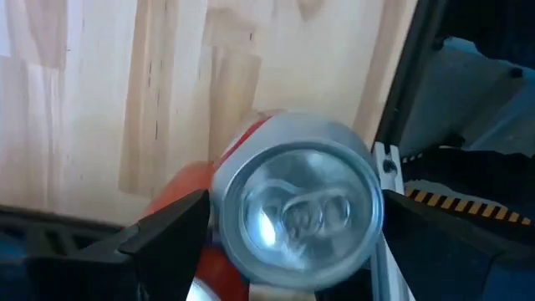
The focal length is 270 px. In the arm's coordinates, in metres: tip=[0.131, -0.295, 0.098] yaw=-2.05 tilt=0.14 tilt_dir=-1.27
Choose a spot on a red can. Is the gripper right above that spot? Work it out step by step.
Red can: at (292, 208)
Where the gripper would land: (294, 200)
Gap right in the image ≈ -0.004 m
Gap up in the image ≈ 0.005 m (measured parallel to the ground, though from here the point appears below the landing spot)
Image right, in the arm's axes = (cos(yaw), sin(yaw)) = (cos(-2.05), sin(-2.05)) = (-0.461, -0.887)
Image up, in the arm's axes = (-sin(yaw), cos(yaw)) = (0.887, -0.461)
Move = gap right * image right + gap up * image up = -0.004 * (-0.461, -0.887) + 0.005 * (0.887, -0.461) = (0.006, 0.001) m
New position = tip + move = (0.131, -0.295) + (0.006, 0.001) = (0.137, -0.294) m
Distance to move = sqrt(0.006^2 + 0.001^2) = 0.006 m
Lined up (within 0.02 m)? 0.006 < 0.02, so yes
